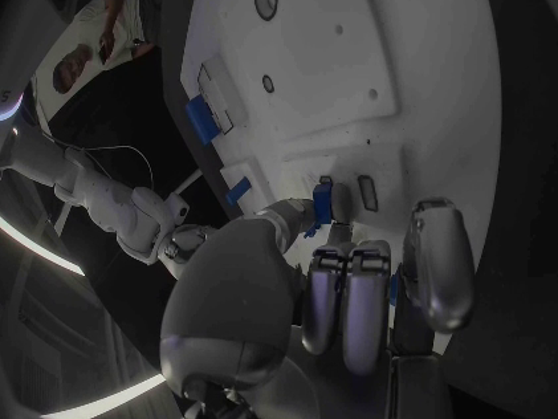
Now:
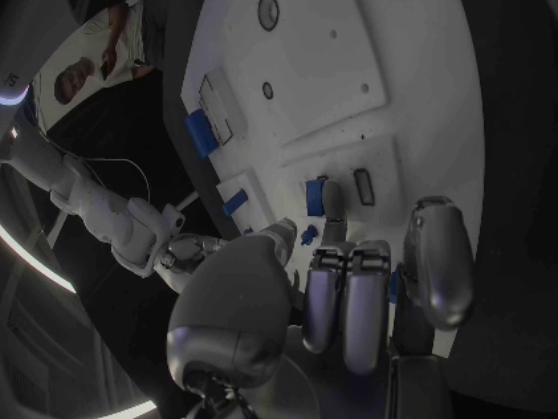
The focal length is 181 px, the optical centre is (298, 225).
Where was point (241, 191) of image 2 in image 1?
[245, 179]
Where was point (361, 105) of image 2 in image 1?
[367, 110]
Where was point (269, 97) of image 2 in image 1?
[270, 90]
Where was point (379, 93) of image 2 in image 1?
[389, 100]
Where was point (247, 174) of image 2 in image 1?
[249, 163]
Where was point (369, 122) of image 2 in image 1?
[375, 127]
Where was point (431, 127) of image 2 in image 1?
[442, 142]
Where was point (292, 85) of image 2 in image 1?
[293, 81]
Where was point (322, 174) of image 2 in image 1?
[326, 174]
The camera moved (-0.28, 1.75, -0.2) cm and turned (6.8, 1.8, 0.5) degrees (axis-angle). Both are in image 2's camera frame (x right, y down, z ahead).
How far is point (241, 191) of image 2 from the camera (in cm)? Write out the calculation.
In image 1: (245, 179)
Lens distortion: too large to triangulate
Estimated depth ≈ 25.5 cm
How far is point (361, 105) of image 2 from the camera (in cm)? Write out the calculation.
In image 1: (367, 110)
Lens distortion: too large to triangulate
Estimated depth ≈ 9.3 cm
